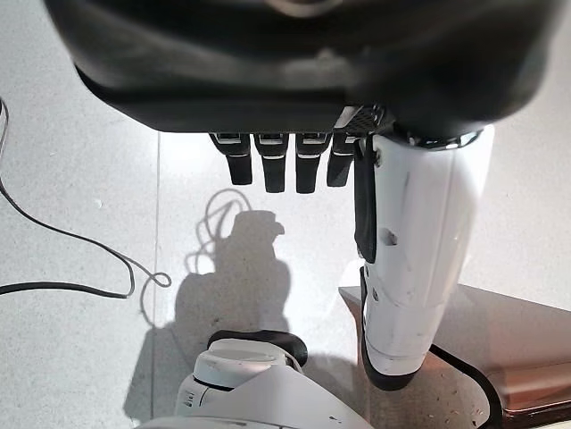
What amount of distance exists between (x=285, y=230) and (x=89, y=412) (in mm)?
450

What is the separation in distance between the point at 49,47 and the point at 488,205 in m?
1.044

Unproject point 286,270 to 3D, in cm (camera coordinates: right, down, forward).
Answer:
(-1.5, 11.9, 58.0)

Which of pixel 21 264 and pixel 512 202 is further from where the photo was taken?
pixel 512 202

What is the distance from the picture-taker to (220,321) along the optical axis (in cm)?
53.9

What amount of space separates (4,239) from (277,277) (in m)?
0.495

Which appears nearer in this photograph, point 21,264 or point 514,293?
point 21,264

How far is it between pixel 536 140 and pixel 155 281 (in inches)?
38.39

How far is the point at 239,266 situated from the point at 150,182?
0.245 meters

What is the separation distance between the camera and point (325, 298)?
1.900 ft

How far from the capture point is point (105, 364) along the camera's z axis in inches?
19.41

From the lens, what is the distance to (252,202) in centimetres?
60.2

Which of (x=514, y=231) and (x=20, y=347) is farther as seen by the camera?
(x=514, y=231)

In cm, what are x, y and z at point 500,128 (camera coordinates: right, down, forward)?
(53.6, -21.5, 75.0)

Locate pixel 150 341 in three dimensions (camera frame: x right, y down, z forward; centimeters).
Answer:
(-25.5, 23.1, 51.2)

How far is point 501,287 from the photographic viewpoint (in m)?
0.648

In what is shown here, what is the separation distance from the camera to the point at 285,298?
0.567m

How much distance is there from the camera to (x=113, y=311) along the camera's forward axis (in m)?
0.513

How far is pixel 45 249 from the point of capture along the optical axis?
520 mm

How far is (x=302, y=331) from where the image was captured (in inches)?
21.94

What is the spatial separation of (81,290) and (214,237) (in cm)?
24.5
